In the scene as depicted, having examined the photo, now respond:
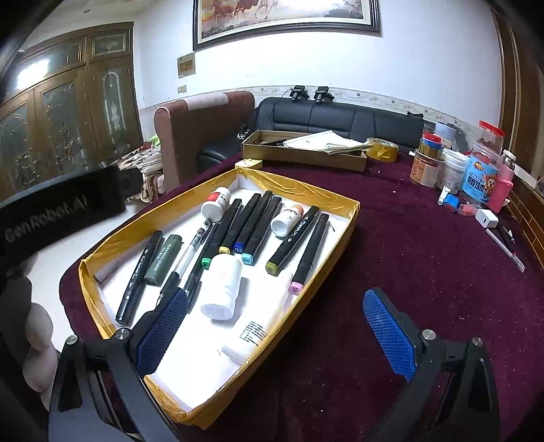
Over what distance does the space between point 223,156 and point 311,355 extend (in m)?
1.34

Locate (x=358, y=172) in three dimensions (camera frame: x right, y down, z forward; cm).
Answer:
(20.4, -13.8, 45.8)

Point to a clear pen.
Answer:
[190, 252]

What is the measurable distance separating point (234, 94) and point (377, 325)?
1885 mm

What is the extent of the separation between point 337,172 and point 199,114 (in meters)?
1.21

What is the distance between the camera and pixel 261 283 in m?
0.21

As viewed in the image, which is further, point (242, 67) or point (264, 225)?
point (242, 67)

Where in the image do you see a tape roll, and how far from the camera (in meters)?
(383,148), 0.527 meters

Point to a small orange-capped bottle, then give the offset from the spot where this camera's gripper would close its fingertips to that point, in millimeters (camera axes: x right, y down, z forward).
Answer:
[287, 218], offset (17, -52, 133)

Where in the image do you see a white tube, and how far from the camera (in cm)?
(262,323), 14.8 cm

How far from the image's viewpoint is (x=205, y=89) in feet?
6.01

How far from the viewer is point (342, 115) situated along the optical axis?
130.9 centimetres

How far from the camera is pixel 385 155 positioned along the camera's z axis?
1.749ft

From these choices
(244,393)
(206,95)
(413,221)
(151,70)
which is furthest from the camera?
(151,70)

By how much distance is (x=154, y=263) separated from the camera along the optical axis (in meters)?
0.21

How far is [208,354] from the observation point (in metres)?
0.15

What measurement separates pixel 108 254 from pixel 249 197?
237 millimetres

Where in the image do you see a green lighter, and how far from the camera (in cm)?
(163,258), 22.1 cm

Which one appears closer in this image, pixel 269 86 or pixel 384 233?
pixel 384 233

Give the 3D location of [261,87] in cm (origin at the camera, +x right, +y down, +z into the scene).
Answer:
(-11.2, -133.8, 162.4)

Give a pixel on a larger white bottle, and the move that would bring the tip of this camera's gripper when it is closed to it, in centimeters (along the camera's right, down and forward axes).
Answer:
(223, 286), offset (-4.5, 1.2, 4.5)

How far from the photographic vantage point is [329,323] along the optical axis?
180mm

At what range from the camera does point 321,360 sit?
151mm
